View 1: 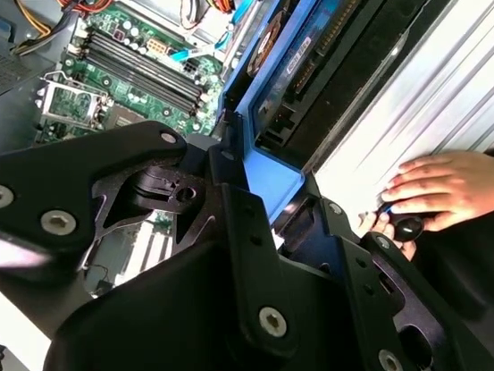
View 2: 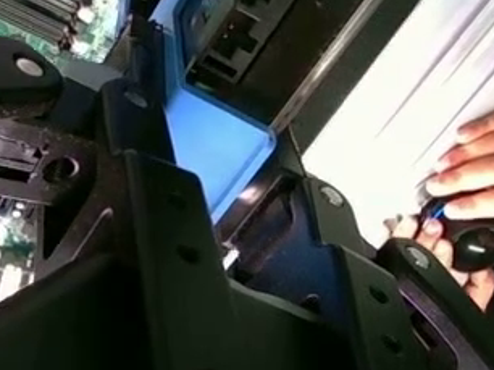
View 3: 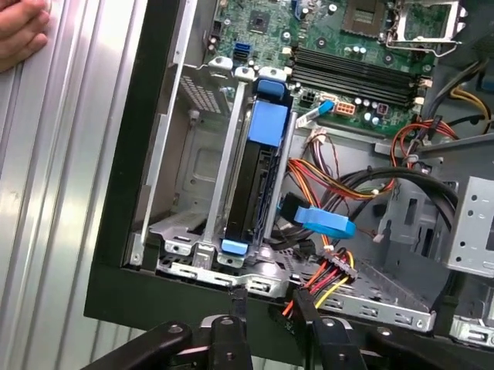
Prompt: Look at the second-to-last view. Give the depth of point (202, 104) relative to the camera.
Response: 13.1 centimetres

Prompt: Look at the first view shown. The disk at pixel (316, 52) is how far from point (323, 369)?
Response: 9.9 centimetres

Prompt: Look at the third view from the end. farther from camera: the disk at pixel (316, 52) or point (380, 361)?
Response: the disk at pixel (316, 52)

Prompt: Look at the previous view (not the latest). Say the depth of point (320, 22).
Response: 13.2 centimetres

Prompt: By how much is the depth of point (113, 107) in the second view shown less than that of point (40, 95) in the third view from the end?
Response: 26.9 centimetres

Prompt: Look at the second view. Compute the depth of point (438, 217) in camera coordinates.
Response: 49.0 centimetres

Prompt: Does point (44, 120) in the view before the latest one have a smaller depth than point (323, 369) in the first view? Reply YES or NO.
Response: NO

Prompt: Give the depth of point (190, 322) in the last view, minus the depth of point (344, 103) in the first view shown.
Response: 5.5 centimetres

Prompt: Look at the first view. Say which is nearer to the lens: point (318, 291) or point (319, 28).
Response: point (318, 291)

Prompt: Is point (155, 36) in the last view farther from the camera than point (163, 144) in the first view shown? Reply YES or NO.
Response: YES

